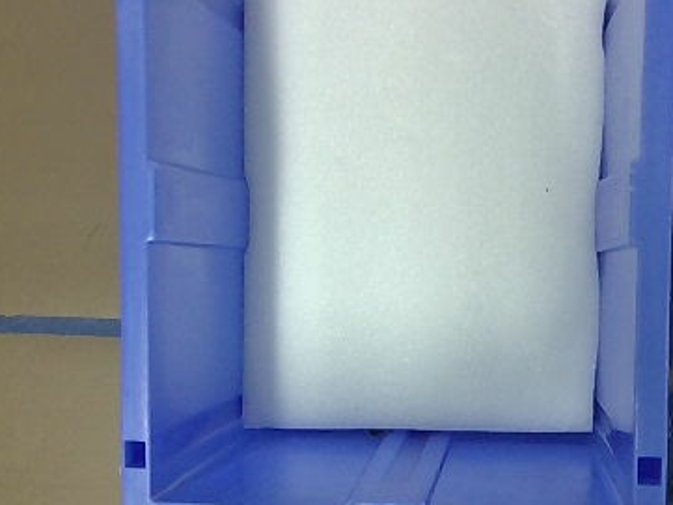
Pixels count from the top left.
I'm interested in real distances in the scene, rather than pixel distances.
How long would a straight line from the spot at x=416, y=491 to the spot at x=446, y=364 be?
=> 9.1 centimetres
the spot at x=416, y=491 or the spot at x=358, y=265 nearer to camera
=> the spot at x=416, y=491
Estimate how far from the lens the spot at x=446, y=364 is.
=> 40.7 centimetres
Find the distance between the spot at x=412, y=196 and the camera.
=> 41.2 centimetres
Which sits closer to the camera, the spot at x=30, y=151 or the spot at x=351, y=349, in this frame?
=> the spot at x=351, y=349
